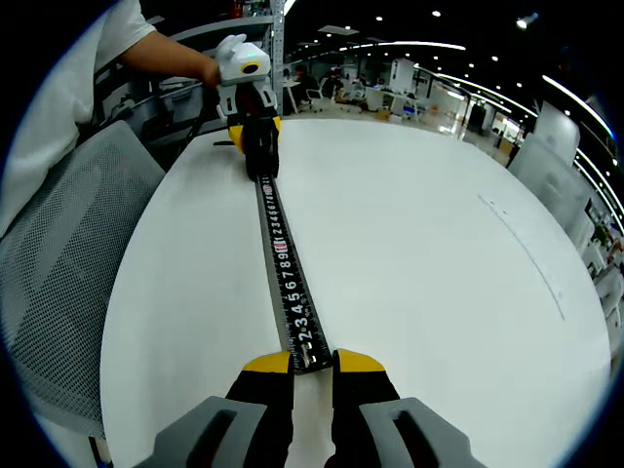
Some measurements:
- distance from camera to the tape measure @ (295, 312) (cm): 13
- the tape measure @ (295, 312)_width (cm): 3
